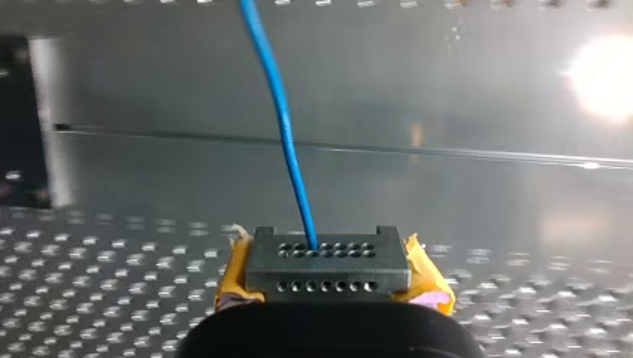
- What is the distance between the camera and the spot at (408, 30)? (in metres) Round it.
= 0.21
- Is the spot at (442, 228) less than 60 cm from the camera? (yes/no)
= Yes.
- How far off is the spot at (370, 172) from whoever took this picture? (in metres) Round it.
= 0.24
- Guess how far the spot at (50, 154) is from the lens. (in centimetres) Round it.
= 26
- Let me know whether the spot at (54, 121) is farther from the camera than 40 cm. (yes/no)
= No.
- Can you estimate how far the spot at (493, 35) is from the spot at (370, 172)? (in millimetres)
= 86
